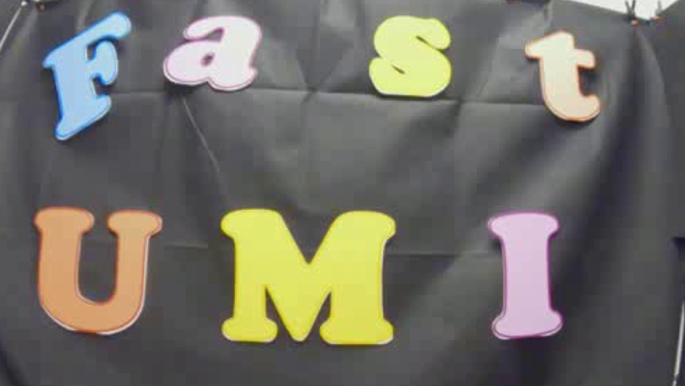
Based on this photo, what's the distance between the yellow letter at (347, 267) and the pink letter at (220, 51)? 26.2 inches
